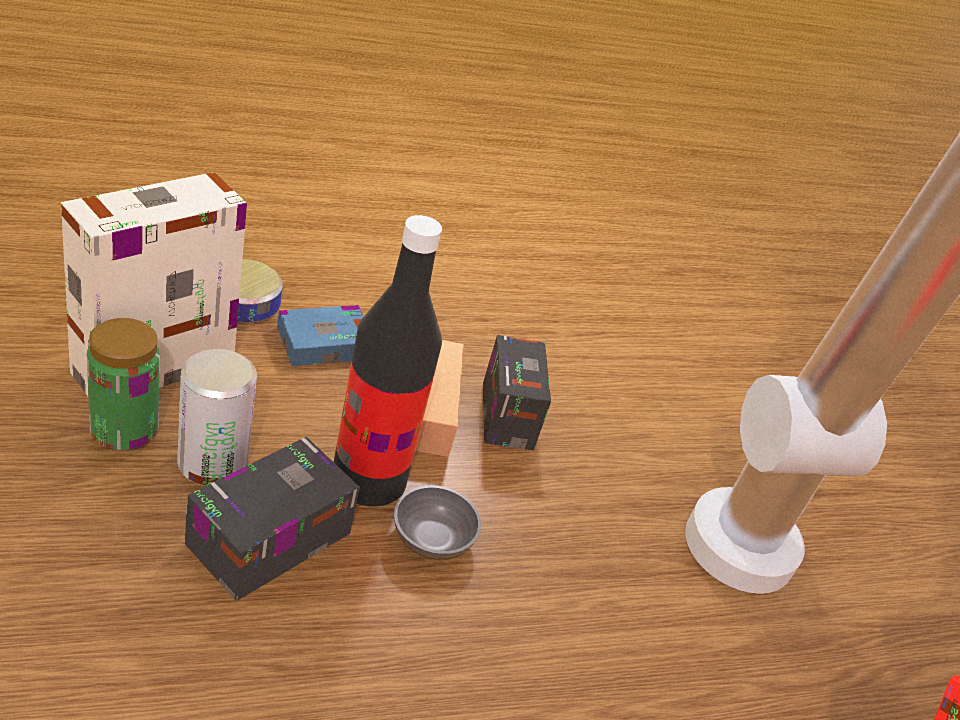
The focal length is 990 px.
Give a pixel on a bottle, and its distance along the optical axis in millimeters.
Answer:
(392, 374), 856 millimeters

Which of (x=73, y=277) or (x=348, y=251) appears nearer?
(x=73, y=277)

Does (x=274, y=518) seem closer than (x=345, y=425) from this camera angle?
Yes

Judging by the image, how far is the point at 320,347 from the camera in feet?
3.573

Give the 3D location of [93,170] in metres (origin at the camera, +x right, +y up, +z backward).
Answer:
(-0.508, 0.249, -1.301)

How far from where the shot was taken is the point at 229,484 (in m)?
0.859

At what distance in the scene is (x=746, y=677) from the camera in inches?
35.63

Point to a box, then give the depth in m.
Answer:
[515,393], 1.025 m

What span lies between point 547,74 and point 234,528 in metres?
1.303

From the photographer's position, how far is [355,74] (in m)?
1.697

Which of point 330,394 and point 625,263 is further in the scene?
point 625,263

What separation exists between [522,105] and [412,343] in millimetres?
1013

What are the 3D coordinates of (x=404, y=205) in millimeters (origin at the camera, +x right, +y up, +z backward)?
(-107, 219, -1405)

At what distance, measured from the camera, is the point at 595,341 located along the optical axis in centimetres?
125.4

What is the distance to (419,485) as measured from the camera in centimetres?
99.8

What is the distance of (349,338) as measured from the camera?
1.110m

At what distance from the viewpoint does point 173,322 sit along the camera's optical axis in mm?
980

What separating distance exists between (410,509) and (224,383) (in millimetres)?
218

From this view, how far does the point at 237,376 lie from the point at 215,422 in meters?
0.045
